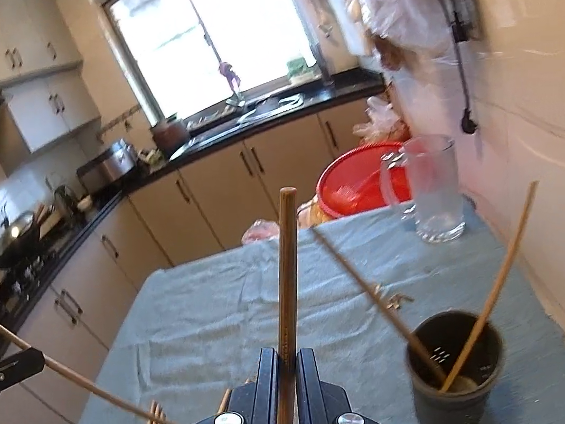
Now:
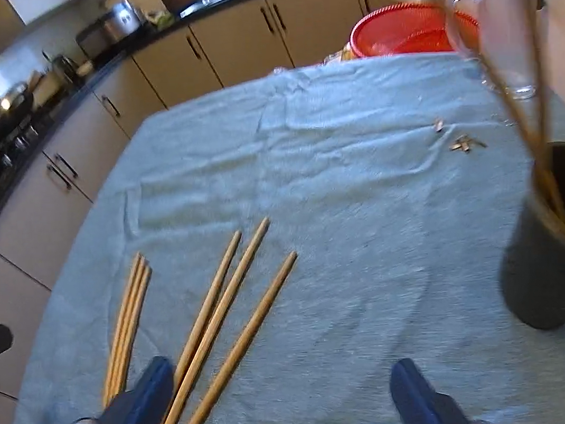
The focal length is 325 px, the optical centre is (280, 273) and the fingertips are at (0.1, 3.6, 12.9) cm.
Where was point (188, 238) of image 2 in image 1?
[191, 393]
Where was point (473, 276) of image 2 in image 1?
[396, 410]
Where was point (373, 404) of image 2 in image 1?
out of view
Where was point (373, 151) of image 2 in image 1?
[325, 320]
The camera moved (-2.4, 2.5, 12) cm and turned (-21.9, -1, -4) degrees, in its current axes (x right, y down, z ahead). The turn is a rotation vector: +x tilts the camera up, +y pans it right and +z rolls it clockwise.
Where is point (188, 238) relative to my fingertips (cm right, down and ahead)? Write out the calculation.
Same point in image 1: (191, 393)
Lens distortion: too large to triangulate
Depth ≈ 32.6 cm
Right of the camera ≈ -9.5 cm
Down from the camera ≈ -3.6 cm
From the fingertips = (right, down, depth) - fingertips = (-9.5, -3.6, 32.6) - (0.1, 3.6, 12.9) = (-9.6, -7.2, 19.7) cm
Between the fingers? no
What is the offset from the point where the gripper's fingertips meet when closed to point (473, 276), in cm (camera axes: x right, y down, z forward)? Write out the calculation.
Same point in image 1: (396, 410)
Lens distortion: too large to triangulate
Depth ≈ 20.7 cm
Right of the camera ≈ 14.2 cm
Down from the camera ≈ 0.3 cm
From the fingertips = (right, down, depth) - fingertips = (14.2, 0.3, 20.7) - (0.1, 3.6, 12.9) = (14.1, -3.3, 7.8) cm
Between the fingers? no
